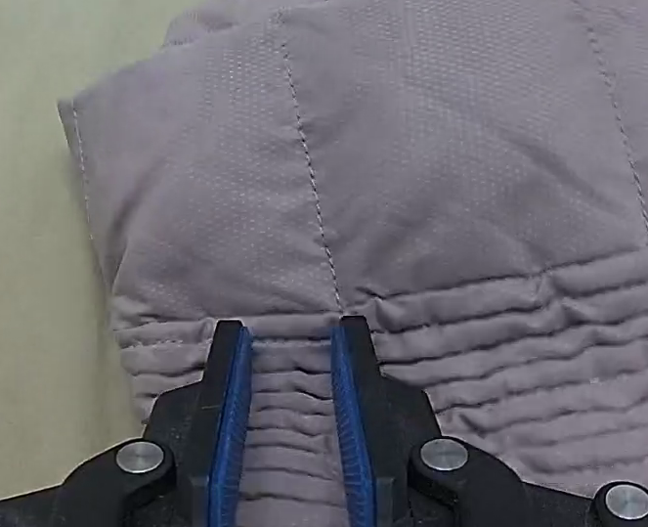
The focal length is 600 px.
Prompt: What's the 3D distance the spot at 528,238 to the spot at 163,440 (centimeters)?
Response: about 8.0 centimeters

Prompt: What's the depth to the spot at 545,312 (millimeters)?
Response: about 116 millimeters

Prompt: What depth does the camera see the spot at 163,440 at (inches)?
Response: about 3.3 inches

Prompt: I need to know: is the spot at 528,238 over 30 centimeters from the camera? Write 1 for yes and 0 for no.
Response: 0

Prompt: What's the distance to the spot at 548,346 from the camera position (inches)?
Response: about 4.6 inches

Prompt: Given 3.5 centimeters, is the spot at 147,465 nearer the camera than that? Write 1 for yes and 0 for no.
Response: 0

